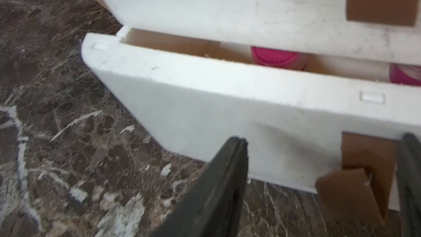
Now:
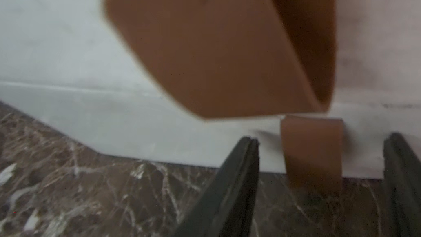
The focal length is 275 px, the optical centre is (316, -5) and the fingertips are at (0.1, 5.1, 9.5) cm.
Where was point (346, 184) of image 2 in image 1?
[386, 210]
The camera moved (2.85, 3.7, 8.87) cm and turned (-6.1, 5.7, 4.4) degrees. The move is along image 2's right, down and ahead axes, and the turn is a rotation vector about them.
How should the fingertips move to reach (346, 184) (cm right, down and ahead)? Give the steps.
In image 1: (386, 210)
Lens distortion: small, but non-square pixels can throw off triangulation
Depth: about 12.7 cm
Right of the camera: about 1.4 cm
Down from the camera: about 8.2 cm
From the fingertips = (right, down, depth) - fingertips = (1.4, 8.2, 12.7) - (0.1, 5.1, 9.5) = (1.3, 3.1, 3.2) cm
Between the fingers? no
